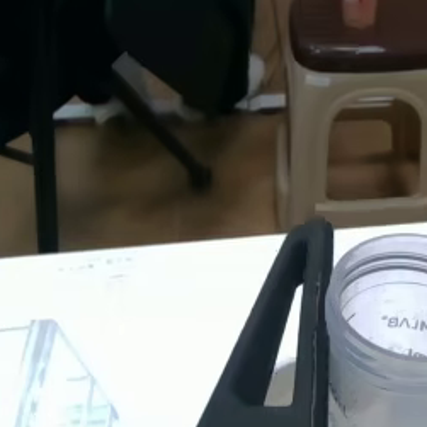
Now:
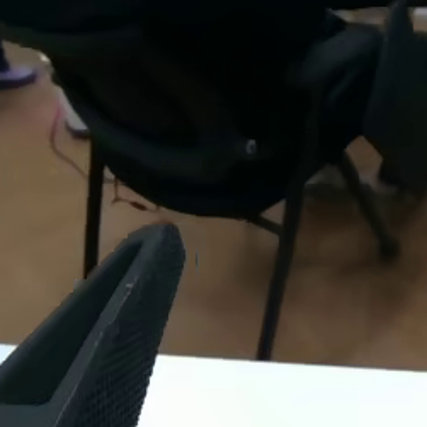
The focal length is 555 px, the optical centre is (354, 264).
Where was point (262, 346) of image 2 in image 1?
hidden
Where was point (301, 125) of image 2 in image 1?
[27, 31]
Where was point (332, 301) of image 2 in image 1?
[142, 239]
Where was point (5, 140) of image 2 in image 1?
out of view
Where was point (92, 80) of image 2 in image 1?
out of view
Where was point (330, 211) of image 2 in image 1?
[136, 144]
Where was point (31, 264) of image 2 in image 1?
out of view
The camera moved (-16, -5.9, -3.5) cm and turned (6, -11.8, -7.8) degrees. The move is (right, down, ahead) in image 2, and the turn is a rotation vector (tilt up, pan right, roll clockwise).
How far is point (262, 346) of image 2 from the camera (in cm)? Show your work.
Match in image 1: hidden, so can't triangulate
Depth by eye ≈ 106.4 cm
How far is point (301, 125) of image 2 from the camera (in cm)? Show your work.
Match in image 1: (27, 31)
Lens distortion: too large to triangulate
Depth by eye ≈ 90.4 cm
